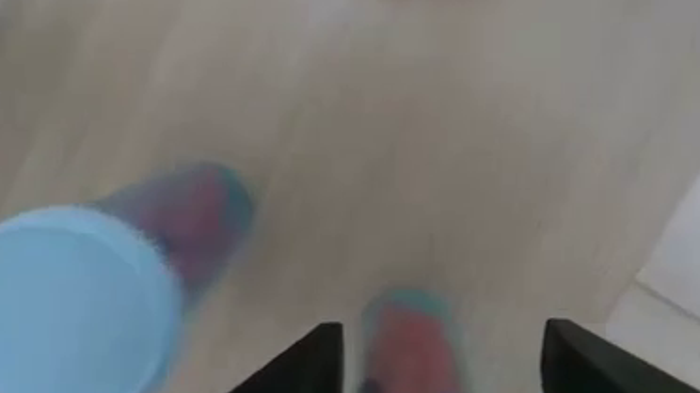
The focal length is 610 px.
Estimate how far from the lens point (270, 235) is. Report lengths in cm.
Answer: 13.4 cm.
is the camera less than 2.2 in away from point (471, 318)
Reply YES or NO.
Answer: NO.
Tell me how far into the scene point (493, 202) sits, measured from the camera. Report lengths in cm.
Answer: 12.9 cm.
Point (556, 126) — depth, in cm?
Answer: 12.6 cm.
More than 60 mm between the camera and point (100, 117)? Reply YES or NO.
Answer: YES.
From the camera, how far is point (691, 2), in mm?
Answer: 121 mm.
